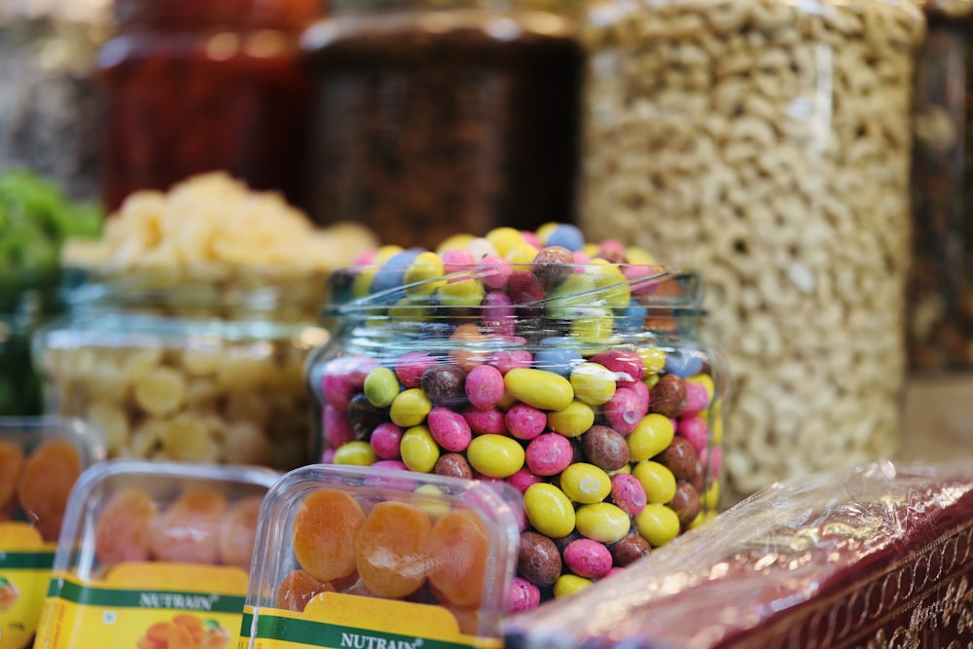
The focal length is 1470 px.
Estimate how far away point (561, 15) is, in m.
0.844
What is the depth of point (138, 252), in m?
0.729
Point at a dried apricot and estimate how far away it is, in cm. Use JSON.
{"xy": [49, 485], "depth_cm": 67.1}
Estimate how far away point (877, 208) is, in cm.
72.2
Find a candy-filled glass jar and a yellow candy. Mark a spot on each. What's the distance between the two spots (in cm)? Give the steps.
Candy-filled glass jar: pixel (535, 400), depth ≈ 55.3 cm
Yellow candy: pixel (539, 388), depth ≈ 55.2 cm
Difference in the image plane ≈ 0.5 cm
Depth difference = 55.3 − 55.2 = 0.1 cm
Straight-line distance = √(difference in the image plane² + depth difference²) = √(0.5² + 0.1²) = 0.5 cm
